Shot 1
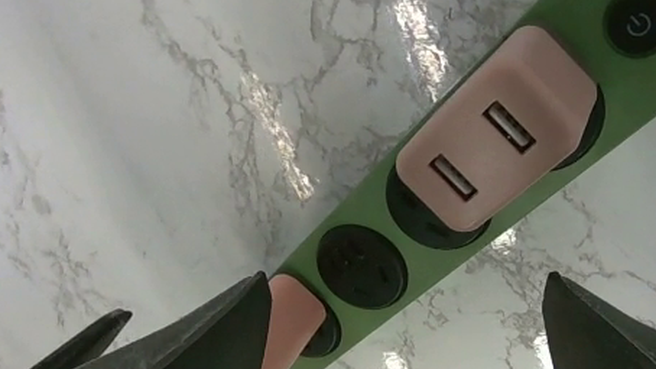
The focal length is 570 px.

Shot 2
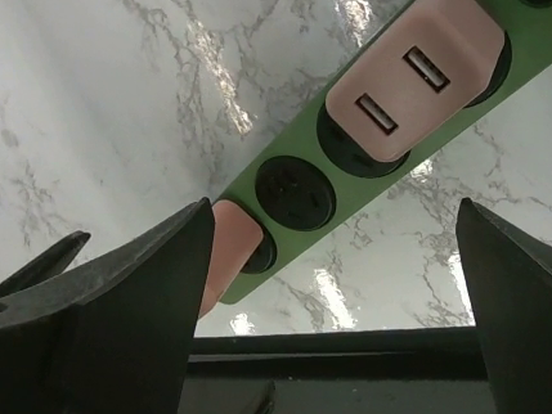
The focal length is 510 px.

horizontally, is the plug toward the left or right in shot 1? right
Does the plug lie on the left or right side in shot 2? right
